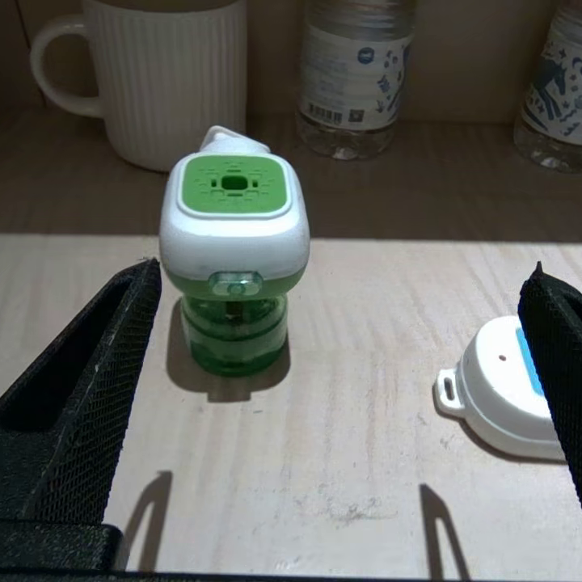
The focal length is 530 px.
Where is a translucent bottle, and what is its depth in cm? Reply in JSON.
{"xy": [357, 41], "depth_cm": 29.7}
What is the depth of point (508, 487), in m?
0.195
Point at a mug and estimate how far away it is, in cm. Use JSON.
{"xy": [170, 55], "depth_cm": 27.6}
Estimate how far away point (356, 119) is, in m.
0.328
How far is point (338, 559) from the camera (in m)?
0.173
